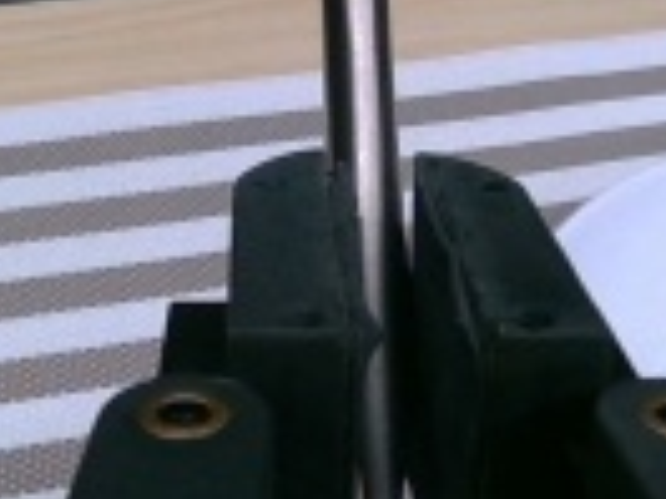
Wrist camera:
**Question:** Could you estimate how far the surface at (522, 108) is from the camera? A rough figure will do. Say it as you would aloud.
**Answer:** Thirty-one centimetres.

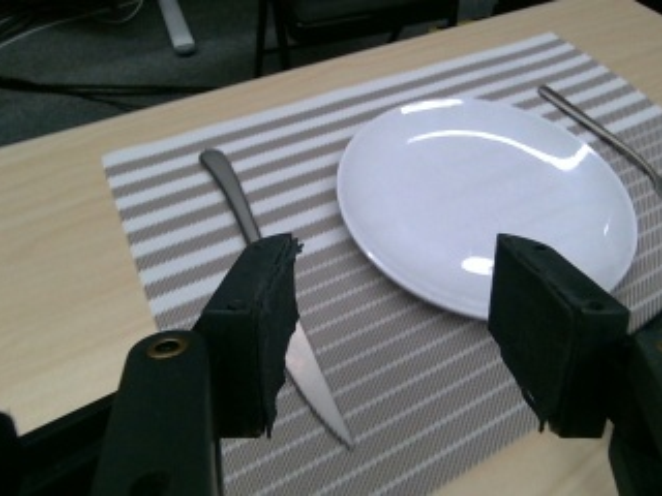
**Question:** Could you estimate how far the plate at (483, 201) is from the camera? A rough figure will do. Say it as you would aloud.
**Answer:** Thirty-one centimetres.

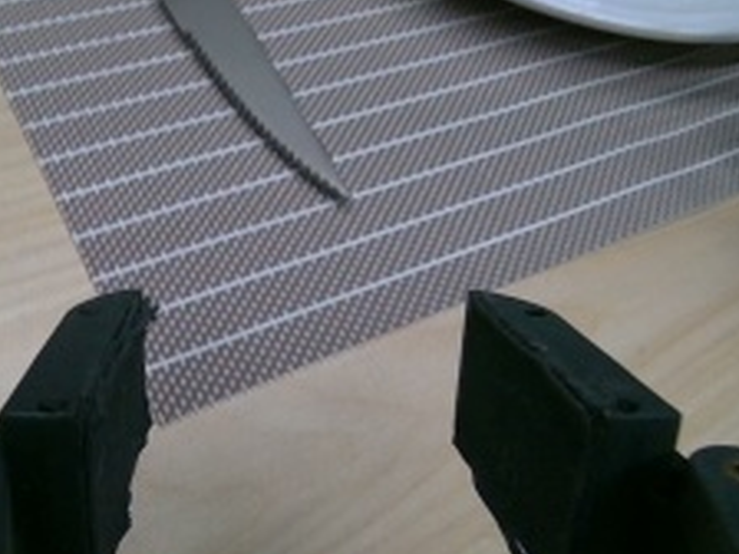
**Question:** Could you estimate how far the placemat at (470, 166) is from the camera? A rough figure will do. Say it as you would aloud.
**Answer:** Twenty centimetres.

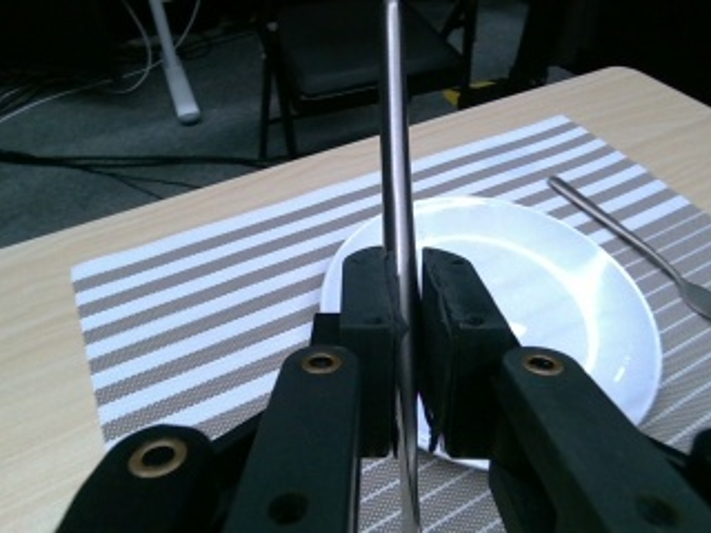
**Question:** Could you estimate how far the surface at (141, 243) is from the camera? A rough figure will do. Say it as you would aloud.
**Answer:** Thirty-five centimetres.

